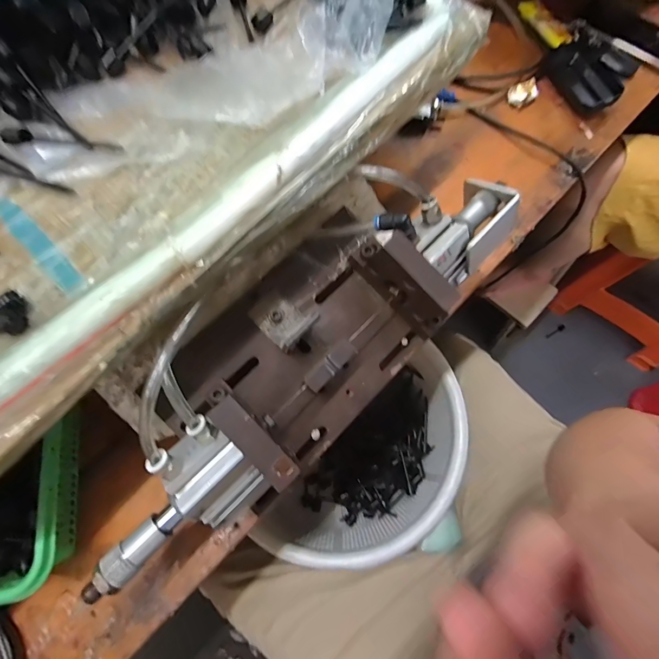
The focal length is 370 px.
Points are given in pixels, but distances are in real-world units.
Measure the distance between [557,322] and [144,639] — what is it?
122.7cm

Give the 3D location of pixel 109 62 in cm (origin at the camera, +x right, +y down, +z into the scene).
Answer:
(-18.3, -22.2, 30.6)

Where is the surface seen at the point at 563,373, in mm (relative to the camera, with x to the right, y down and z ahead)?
(691, 129, 1085)

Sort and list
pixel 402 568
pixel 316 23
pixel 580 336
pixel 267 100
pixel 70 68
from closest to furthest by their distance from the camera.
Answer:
1. pixel 316 23
2. pixel 267 100
3. pixel 70 68
4. pixel 402 568
5. pixel 580 336

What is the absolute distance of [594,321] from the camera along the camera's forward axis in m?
1.097

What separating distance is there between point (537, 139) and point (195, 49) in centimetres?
39.2

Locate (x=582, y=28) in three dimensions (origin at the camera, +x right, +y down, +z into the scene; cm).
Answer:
(35.5, -42.0, 51.5)

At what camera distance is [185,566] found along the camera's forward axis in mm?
305

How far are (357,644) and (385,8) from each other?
62.3 centimetres

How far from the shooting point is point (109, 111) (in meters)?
0.291

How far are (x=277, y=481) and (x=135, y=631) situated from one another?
19.1 cm

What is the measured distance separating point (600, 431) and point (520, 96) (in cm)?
43.0

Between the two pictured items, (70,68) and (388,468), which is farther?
(388,468)

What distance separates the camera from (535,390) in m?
1.132

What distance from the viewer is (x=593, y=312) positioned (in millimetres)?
1067

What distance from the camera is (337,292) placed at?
0.339 metres

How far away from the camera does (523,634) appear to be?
0.065m

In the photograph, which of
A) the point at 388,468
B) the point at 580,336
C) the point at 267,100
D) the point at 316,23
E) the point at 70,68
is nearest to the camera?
the point at 316,23

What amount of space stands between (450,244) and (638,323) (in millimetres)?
1015

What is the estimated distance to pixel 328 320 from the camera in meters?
0.334

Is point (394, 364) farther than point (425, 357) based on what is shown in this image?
No

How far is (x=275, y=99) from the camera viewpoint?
277 mm

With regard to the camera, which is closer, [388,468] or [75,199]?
[75,199]
